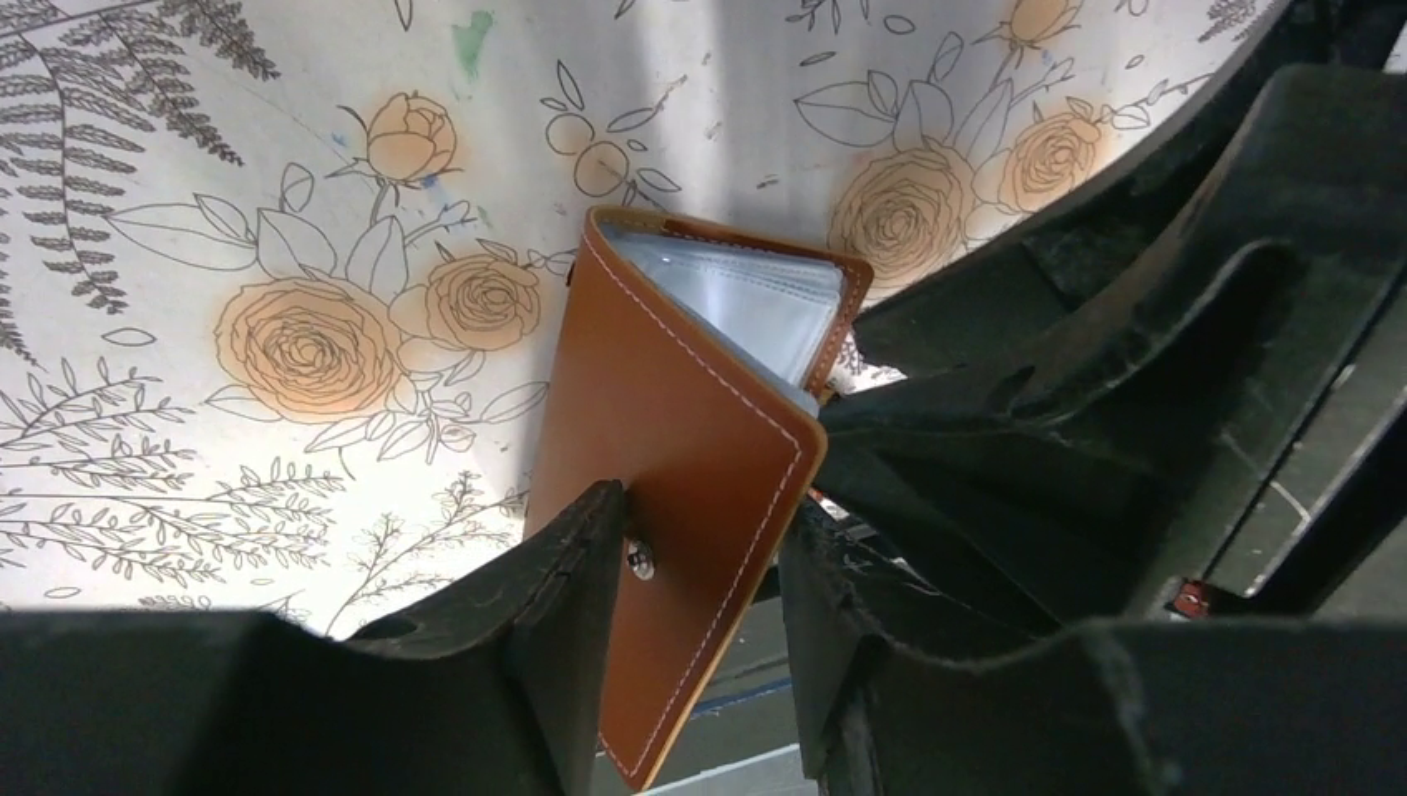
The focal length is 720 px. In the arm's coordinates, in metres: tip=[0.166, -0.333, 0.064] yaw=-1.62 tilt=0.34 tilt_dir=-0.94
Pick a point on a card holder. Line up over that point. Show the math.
Card holder: at (676, 415)
Spot straight below the gripper: (696, 495)
Error right in the image ~ -0.004 m
Error up in the image ~ 0.024 m
Image right, in the arm's axes = (cos(yaw), sin(yaw)) = (cos(-1.62), sin(-1.62)) = (-0.049, -0.999)
Image up, in the arm's axes = (-sin(yaw), cos(yaw)) = (0.999, -0.049)
Move = error right * image right + error up * image up = -0.004 * (-0.049, -0.999) + 0.024 * (0.999, -0.049) = (0.024, 0.003) m
Goal = tip + move = (0.166, -0.333) + (0.024, 0.003) = (0.190, -0.330) m
Distance to move = sqrt(0.024**2 + 0.003**2) = 0.024 m
Already lined up (within 0.02 m)? 0.024 >= 0.02, so no
